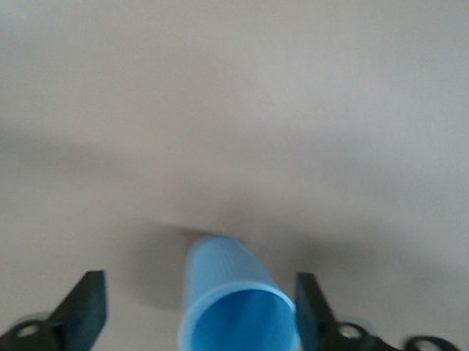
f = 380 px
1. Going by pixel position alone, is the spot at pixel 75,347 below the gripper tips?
yes
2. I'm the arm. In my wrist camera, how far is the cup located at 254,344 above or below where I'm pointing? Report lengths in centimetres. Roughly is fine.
8 centimetres down
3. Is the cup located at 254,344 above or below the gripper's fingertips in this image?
below
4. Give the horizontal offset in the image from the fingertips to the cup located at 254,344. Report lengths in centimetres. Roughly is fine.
3 centimetres right
